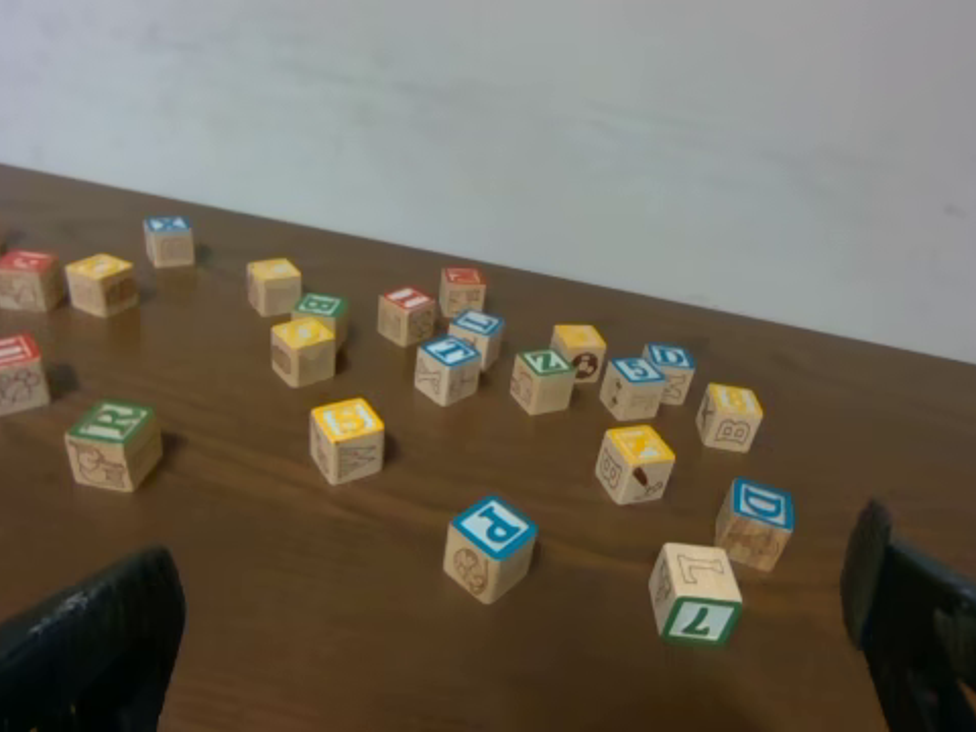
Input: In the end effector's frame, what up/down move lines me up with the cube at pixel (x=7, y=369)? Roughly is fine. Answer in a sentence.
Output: For the arm to point straight at the cube at pixel (x=7, y=369), its up/down shift in the gripper's frame is 73 mm down.
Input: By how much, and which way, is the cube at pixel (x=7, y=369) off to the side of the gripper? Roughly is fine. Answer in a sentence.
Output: Taken left-right from the claw, the cube at pixel (x=7, y=369) is located 263 mm left.
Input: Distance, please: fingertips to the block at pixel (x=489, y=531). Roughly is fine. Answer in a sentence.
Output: The block at pixel (x=489, y=531) is located 205 mm from the end effector's fingertips.
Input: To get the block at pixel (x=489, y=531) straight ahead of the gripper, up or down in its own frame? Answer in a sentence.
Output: To aim directly at the block at pixel (x=489, y=531), the end effector must shift, in its own frame, down.
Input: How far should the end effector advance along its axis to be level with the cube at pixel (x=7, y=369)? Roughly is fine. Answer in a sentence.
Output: Ignoring sideways offset, the cube at pixel (x=7, y=369) is ahead of the fingertips along the gripper's pointing direction by 235 mm.
